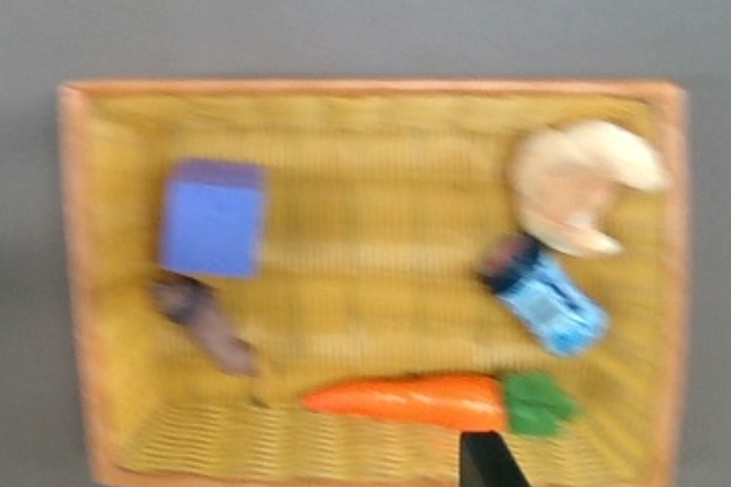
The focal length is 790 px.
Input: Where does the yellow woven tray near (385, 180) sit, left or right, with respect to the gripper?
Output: Right
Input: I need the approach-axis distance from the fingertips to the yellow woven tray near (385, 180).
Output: 404 millimetres
